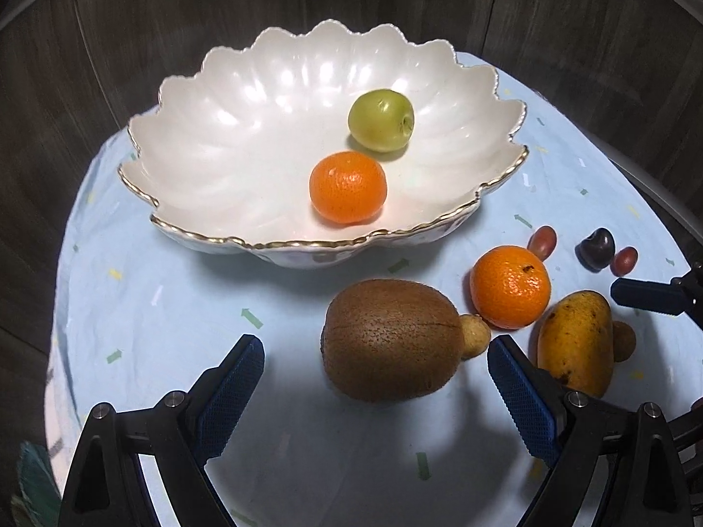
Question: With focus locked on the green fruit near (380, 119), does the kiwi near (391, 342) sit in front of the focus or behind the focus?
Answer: In front of the focus.

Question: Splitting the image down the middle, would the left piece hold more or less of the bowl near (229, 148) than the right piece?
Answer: More.

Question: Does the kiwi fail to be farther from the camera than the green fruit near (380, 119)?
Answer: Yes.

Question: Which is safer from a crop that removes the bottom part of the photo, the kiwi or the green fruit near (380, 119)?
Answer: The green fruit.

